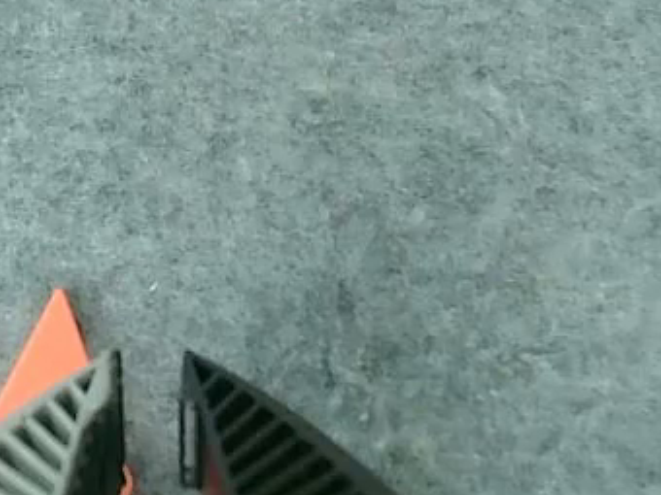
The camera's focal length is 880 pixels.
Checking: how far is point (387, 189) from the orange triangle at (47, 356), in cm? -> About 9.7 cm, straight-line.
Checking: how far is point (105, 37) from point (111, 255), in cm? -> About 6.4 cm, straight-line.
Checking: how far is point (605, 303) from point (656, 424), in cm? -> About 3.1 cm, straight-line.
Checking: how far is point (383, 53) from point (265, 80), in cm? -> About 3.5 cm, straight-line.
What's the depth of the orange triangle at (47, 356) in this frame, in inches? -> The camera is 7.2 in from the orange triangle at (47, 356).
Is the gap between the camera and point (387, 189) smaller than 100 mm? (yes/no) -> No.
